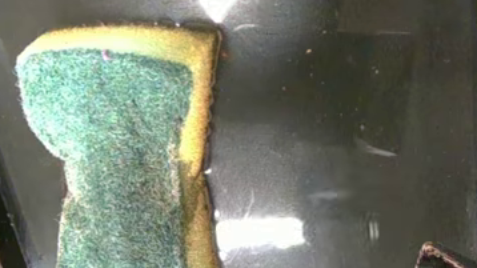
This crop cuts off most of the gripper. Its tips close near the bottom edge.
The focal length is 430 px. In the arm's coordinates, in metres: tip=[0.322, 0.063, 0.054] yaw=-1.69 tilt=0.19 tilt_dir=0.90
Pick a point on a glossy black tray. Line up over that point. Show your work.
Glossy black tray: pixel (343, 68)
Where the gripper would land: (232, 156)
Offset right in the image ≈ 0.032 m
Offset up in the image ≈ 0.032 m
Image right, in the arm's axes = (cos(yaw), sin(yaw)) = (cos(-1.69), sin(-1.69)) = (-0.119, -0.993)
Image up, in the arm's axes = (-sin(yaw), cos(yaw)) = (0.993, -0.119)
Move = offset right × image right + offset up × image up = 0.032 × (-0.119, -0.993) + 0.032 × (0.993, -0.119) = (0.028, -0.036) m
Target = tip + move = (0.322, 0.063) + (0.028, -0.036) = (0.350, 0.027) m
Length of the move = √(0.028² + (-0.036)²) = 0.046 m
Lined up before the move (within 0.02 m)? 0.046 ≥ 0.02, so no
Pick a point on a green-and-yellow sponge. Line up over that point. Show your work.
Green-and-yellow sponge: pixel (131, 188)
Where the gripper would land: (232, 156)
Offset right in the image ≈ -0.028 m
Offset up in the image ≈ 0.000 m
Image right, in the arm's axes = (cos(yaw), sin(yaw)) = (cos(-1.69), sin(-1.69)) = (-0.119, -0.993)
Image up, in the arm's axes = (-sin(yaw), cos(yaw)) = (0.993, -0.119)
Move = offset right × image right + offset up × image up = -0.028 × (-0.119, -0.993) + 0.000 × (0.993, -0.119) = (0.003, 0.028) m
Target = tip + move = (0.322, 0.063) + (0.003, 0.028) = (0.325, 0.091) m
Length of the move = √(0.003² + 0.028²) = 0.028 m
Lined up before the move (within 0.02 m)? 0.028 ≥ 0.02, so no
